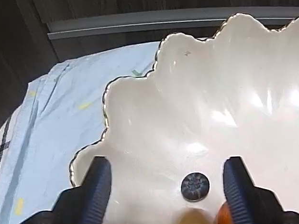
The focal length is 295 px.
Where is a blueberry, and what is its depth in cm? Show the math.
Pixel: (194, 186)
Edges: (180, 187), (209, 187)
Size in pixels = 209 - 180 = 29 px
Real size: about 2.1 cm
Distance from the camera = focal length * real size / size in pixels = 295 * 2.1 / 29 = 21.4 cm
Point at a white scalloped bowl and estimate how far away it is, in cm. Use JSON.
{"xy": [266, 99], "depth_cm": 24.8}
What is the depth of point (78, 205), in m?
0.09
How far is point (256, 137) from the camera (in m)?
0.24
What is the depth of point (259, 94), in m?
0.25
